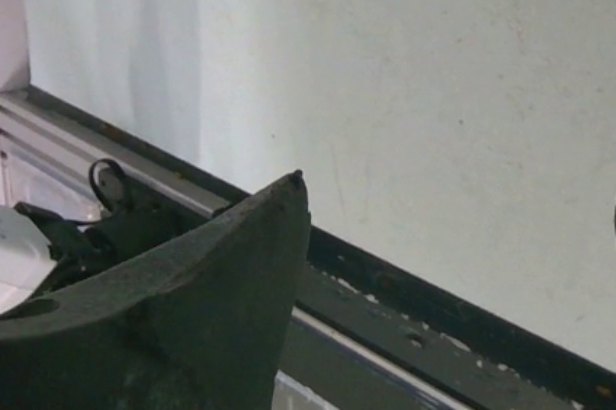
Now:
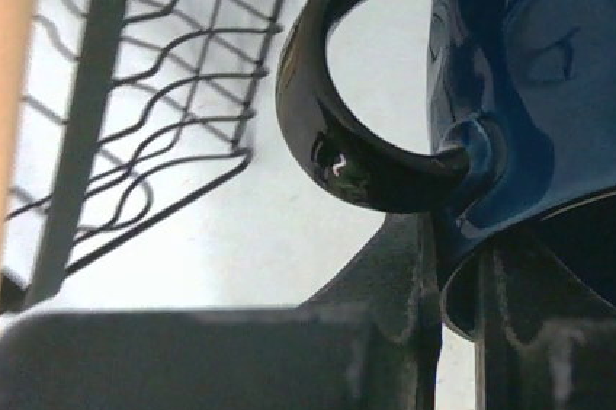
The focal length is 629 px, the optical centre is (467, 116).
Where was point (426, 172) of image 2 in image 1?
moved
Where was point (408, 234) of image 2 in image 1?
on the gripper
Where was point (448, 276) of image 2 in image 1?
on the gripper
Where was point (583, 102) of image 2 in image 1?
out of view
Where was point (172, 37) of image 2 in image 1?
out of view
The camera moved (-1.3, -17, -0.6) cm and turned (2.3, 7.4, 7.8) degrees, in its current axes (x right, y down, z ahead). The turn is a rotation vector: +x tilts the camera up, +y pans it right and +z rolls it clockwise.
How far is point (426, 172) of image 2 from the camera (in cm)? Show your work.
Same point in image 1: it moved, so can't triangulate
Depth by eye ≈ 10.2 cm
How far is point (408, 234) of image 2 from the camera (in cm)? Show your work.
Same point in image 1: it moves with the camera, so can't triangulate
Depth by eye ≈ 10.4 cm
